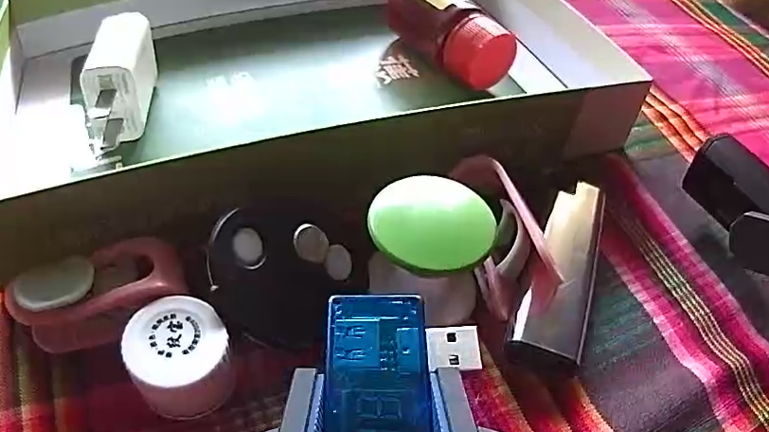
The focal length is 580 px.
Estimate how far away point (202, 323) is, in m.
0.14
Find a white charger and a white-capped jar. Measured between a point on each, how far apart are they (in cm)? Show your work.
White charger: at (117, 85), depth ≈ 18.4 cm
White-capped jar: at (176, 351), depth ≈ 13.0 cm
Difference in the image plane ≈ 8.9 cm
Depth difference = 18.4 − 13.0 = 5.4 cm
Total distance = √(difference in the image plane² + depth difference²) = √(8.9² + 5.4²) = 10.4 cm
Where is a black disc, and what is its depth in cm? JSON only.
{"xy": [278, 256], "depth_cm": 14.8}
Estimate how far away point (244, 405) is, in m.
0.14
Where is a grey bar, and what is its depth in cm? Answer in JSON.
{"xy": [558, 284], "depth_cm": 15.7}
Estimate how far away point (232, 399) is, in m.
0.14
